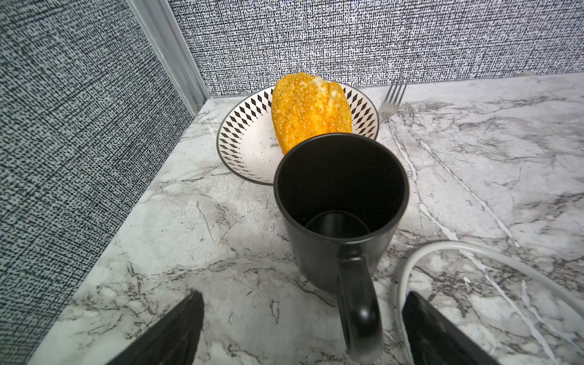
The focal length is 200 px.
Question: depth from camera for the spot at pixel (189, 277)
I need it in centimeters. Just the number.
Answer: 19.1

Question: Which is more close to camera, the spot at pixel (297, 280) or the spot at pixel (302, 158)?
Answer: spot at pixel (302, 158)

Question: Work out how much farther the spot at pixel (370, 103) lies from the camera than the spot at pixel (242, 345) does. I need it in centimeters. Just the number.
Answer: 10.2

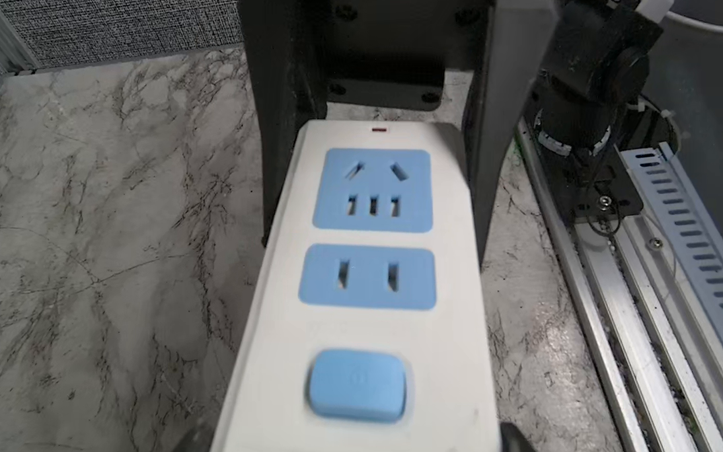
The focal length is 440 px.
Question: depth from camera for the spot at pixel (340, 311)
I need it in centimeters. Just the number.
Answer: 10.7

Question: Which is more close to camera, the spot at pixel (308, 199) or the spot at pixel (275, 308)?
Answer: spot at pixel (275, 308)

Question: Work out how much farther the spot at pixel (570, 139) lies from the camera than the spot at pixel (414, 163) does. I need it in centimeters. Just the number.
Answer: 29.5

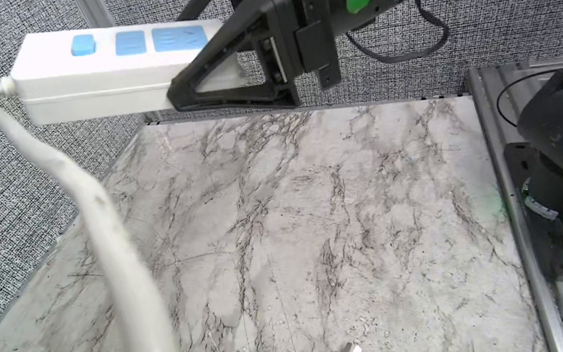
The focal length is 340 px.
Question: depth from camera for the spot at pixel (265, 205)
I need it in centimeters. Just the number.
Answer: 53.0

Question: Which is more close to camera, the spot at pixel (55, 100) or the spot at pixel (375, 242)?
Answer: spot at pixel (55, 100)

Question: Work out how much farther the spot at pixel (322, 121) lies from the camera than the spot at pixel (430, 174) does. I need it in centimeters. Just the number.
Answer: 13.7

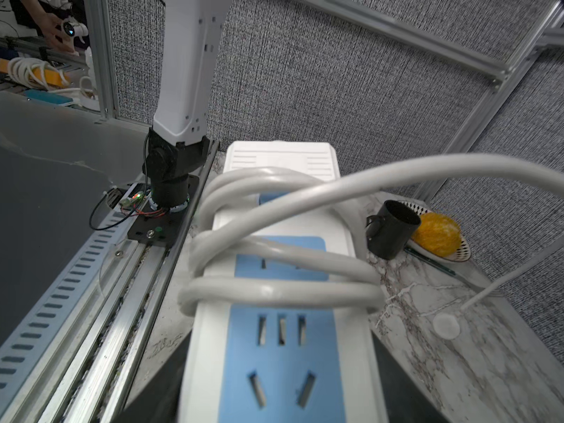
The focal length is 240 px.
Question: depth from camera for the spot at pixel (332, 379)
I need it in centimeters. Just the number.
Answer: 6.1

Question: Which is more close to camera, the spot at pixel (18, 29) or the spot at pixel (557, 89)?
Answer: spot at pixel (557, 89)

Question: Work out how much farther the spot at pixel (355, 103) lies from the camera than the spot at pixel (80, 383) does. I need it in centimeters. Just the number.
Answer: 44.9

